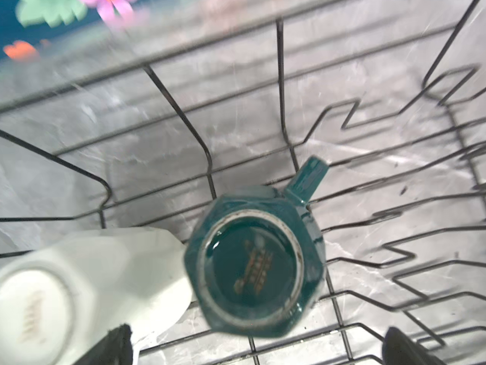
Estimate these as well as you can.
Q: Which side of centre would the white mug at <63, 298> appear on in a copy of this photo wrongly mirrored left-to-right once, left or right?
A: right
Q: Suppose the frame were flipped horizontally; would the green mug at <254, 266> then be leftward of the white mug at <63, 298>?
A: yes
